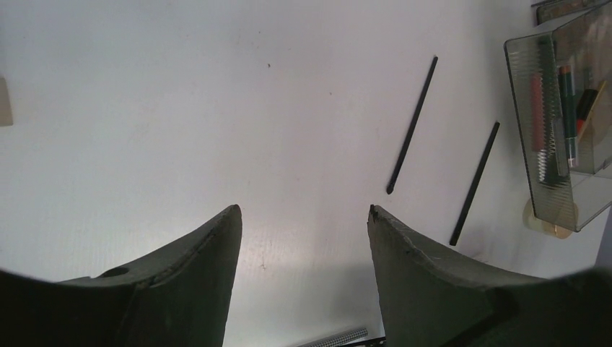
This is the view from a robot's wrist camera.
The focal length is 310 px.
Checking: how far is the spot at pixel (426,216) from my camera right now, in cm? Tell me briefly.
Answer:
39.1cm from the camera.
i need the depth for the spot at pixel (348,257)
Use cm. Tell me briefly.
Answer:
Somewhere near 35.1cm.
What's the camera's distance to the spot at pixel (365,252), in cm? Tell me briefly.
Answer:
36.0cm from the camera.
Does the camera see the spot at pixel (169,126) at a greater distance than the spot at pixel (594,147)? (yes/no)
Answer:
No.
